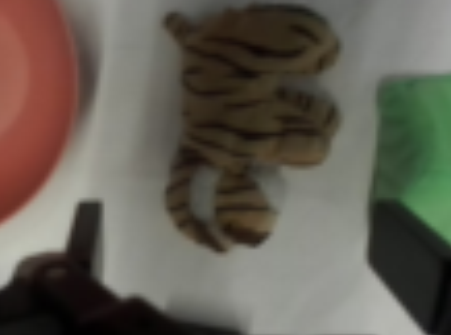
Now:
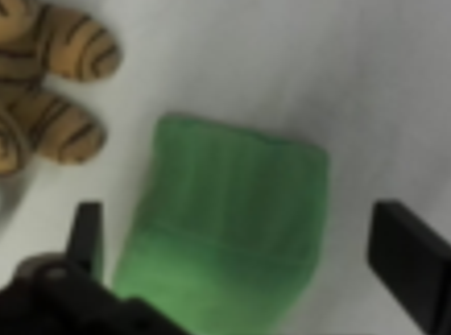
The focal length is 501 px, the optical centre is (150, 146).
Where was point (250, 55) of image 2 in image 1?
[443, 14]
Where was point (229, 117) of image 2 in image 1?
[436, 69]
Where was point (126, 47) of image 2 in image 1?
[340, 36]
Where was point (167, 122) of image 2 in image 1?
[390, 85]
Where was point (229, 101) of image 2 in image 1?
[433, 55]
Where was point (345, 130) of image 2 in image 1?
out of view
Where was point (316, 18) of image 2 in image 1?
out of view
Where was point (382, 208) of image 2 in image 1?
on the gripper
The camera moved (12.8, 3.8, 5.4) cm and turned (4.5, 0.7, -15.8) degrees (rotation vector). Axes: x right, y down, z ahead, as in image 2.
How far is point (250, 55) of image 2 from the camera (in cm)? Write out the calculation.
In image 1: (443, 14)
Lens distortion: small
With the camera's turn undone = (443, 14) rotated by (-4.5, -0.7, 15.8) degrees = (451, 137)
Shift in x = 451 − 250 = 201 px
Pixels from centre = 451 − 150 = 301 px
Depth = (focal length × move right − pixels from centre × move ahead) ÷ shift = (501 × 12.8 − 301 × 5.4) ÷ 201 = (6412.8 − 1625.4) ÷ 201 = 4787.4 ÷ 201 = 23.8 cm
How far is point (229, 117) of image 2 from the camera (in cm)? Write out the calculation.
In image 1: (436, 69)
Lens distortion: small
With the camera's turn undone = (436, 69) rotated by (-4.5, -0.7, 15.8) degrees = (432, 188)
Shift in x = 432 − 229 = 203 px
Pixels from centre = 432 − 150 = 282 px
Depth = (focal length × move right − pixels from centre × move ahead) ÷ shift = (501 × 12.8 − 282 × 5.4) ÷ 203 = (6412.8 − 1522.8) ÷ 203 = 4890 ÷ 203 = 24.1 cm
